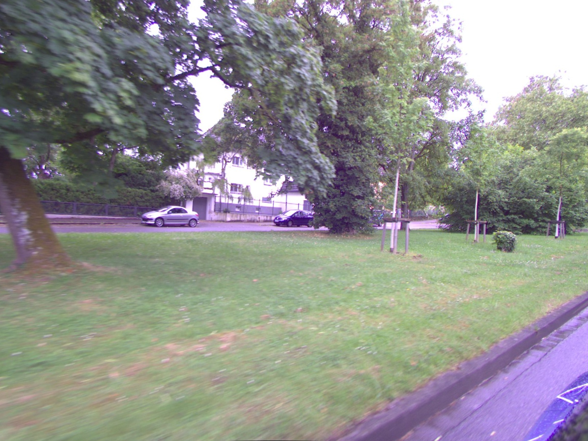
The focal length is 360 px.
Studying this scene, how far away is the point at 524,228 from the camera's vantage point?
27.6 meters

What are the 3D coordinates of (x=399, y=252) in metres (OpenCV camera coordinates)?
(3.25, 0.95, 11.53)

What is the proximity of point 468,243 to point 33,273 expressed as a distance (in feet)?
52.0

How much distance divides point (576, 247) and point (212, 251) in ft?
46.8

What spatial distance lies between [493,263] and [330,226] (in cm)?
920

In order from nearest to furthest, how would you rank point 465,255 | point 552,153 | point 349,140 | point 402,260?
point 402,260, point 465,255, point 349,140, point 552,153

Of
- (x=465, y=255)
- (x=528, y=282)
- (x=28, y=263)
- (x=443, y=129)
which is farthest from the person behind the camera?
(x=443, y=129)

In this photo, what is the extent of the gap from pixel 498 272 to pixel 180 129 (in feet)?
24.7

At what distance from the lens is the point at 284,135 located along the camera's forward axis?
6.91 m

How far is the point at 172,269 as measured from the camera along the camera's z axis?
23.7ft

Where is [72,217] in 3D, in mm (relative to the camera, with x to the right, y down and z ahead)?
(-14748, -207, 23608)

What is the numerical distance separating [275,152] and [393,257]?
16.0 feet

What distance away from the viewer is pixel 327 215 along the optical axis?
61.1 ft

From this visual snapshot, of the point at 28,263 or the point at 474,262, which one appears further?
the point at 474,262

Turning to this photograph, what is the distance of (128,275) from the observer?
20.9ft

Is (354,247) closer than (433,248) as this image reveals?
Yes

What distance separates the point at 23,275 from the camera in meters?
5.37

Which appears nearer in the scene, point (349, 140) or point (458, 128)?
point (349, 140)

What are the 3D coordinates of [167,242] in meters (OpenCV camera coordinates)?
(-3.96, 0.66, 11.22)

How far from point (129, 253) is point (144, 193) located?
20.3 meters

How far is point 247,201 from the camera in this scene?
35.4 metres

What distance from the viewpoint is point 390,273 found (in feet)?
25.2

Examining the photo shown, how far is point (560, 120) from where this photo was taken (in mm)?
39705
